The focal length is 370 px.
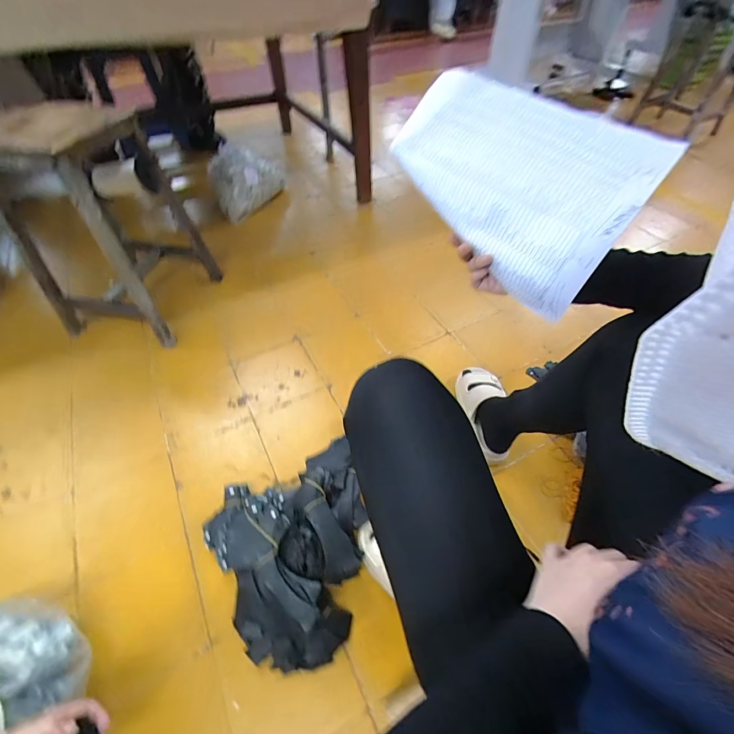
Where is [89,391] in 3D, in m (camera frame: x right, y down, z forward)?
(-0.672, 0.058, 0.892)

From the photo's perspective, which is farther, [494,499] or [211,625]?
[211,625]

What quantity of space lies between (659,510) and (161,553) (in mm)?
809

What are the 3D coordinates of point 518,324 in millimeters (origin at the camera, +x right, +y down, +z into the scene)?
(426, -120, 1034)

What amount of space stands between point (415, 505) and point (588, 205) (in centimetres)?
37.1

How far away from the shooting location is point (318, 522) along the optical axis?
68.0 cm

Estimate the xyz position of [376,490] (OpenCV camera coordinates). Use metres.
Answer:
(0.011, 0.147, 0.438)

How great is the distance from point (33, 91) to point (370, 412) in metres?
1.94

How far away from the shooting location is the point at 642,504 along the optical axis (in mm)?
434

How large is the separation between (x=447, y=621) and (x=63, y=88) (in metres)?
2.30

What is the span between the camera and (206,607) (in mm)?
654

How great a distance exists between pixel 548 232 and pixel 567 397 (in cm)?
31.0

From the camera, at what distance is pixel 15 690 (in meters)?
0.50

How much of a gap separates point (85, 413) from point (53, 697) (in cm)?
53.8

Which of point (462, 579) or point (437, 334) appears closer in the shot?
point (462, 579)

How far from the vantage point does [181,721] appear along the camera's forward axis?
0.55m

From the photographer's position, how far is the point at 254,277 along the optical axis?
141.9 centimetres

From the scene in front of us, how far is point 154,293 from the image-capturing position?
1.20 meters

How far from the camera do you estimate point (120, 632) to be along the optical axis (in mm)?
623

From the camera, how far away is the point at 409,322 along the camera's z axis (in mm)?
1072

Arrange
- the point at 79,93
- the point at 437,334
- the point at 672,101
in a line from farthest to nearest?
the point at 672,101
the point at 79,93
the point at 437,334

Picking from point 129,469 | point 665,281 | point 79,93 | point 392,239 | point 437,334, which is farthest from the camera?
point 79,93
